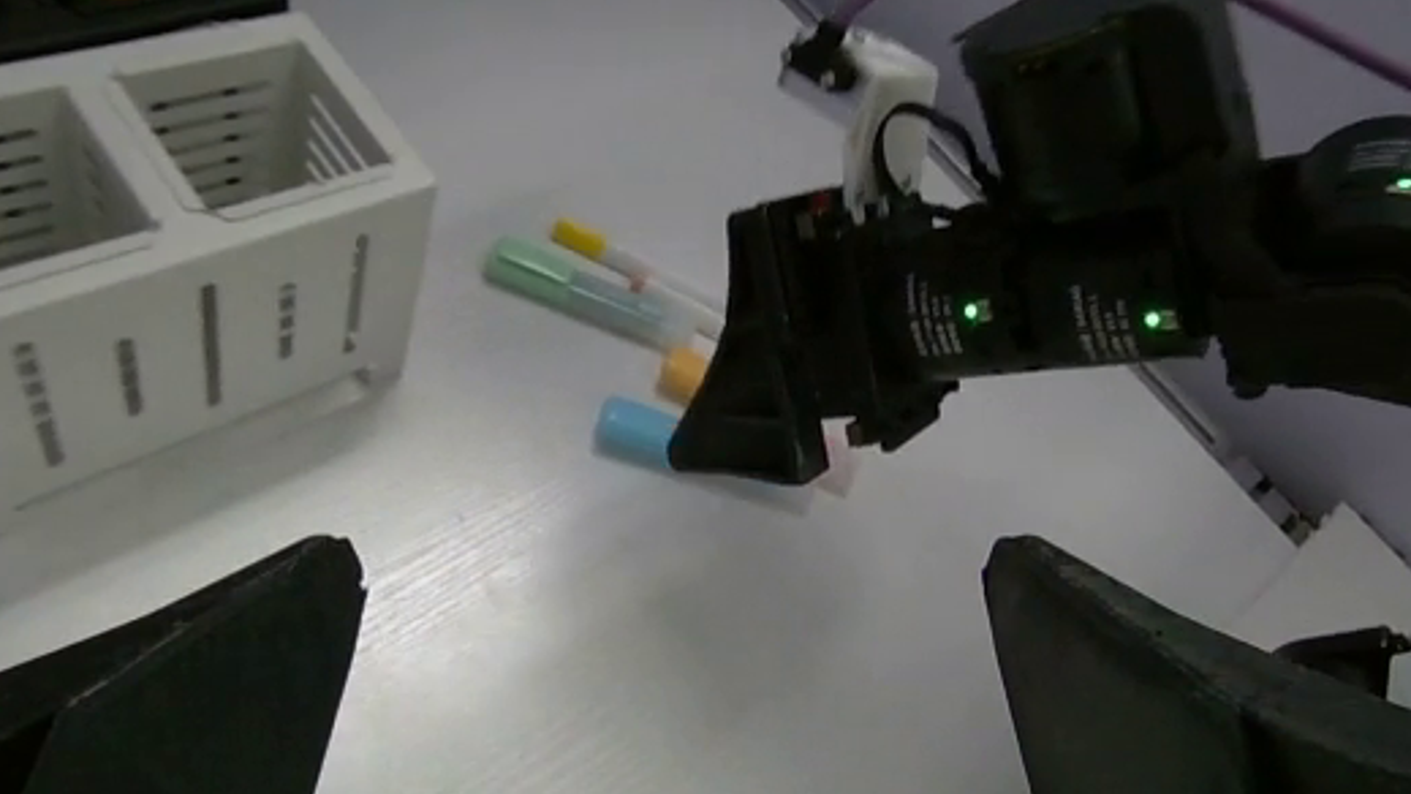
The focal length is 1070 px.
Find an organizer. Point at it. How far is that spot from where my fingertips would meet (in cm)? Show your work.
Where the fingertips would meet: pixel (670, 555), depth: about 14.9 cm
Organizer: pixel (115, 248), depth: about 34.9 cm
Forward = object depth - fingertip depth = 34.9 - 14.9 = 20.0 cm
Right of the fingertips: about -19.1 cm
Down from the fingertips: about -7.9 cm
Straight-line distance = sqrt(forward^2 + right^2 + down^2) = sqrt(20.0^2 + (-19.1)^2 + (-7.9)^2) = 28.8 cm
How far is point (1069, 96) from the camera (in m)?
0.304
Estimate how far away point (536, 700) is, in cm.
45.5
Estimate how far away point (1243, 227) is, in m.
0.306
